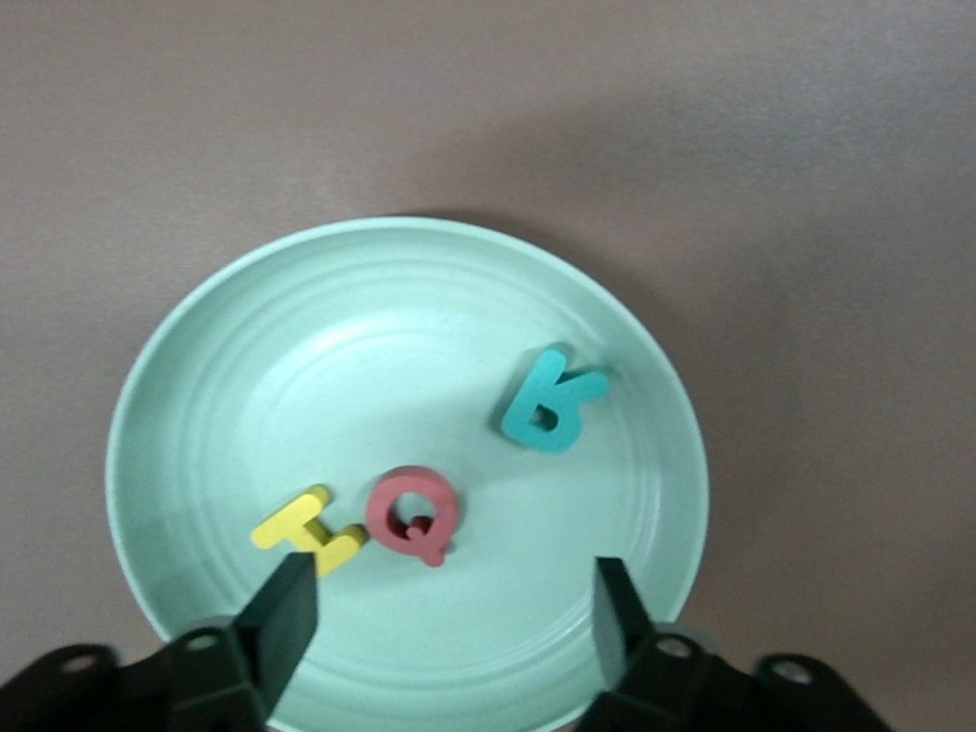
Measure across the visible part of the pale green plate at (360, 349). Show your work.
Physical size ≈ 19.4 cm
Edges: (107, 475), (705, 475)
Apparent size = 705 - 107 = 598 px
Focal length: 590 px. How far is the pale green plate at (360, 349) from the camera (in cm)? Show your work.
Depth = focal length * physical size / apparent size = 590 * 19.4 / 598 = 19.1 cm
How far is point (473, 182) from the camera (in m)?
0.195
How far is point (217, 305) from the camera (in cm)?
18.4
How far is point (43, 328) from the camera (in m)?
0.205
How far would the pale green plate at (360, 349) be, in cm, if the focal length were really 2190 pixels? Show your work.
Depth = focal length * physical size / apparent size = 2190 * 19.4 / 598 = 71.0 cm
